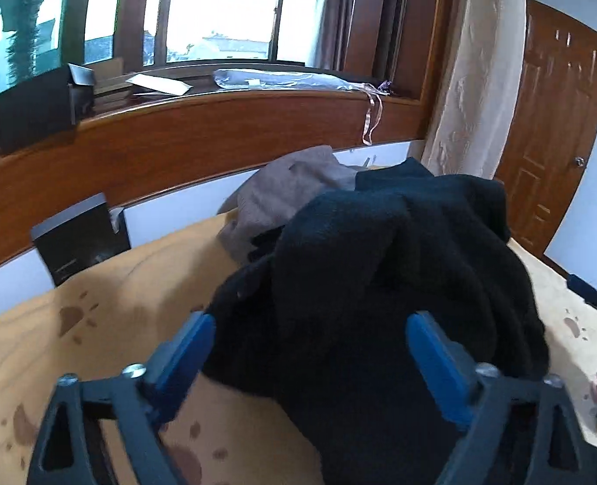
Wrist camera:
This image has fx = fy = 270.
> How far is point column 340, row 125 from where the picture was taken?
43.4 centimetres
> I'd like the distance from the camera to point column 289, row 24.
173.3 centimetres
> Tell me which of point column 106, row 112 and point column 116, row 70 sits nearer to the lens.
point column 106, row 112
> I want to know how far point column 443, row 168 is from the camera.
71.3 centimetres
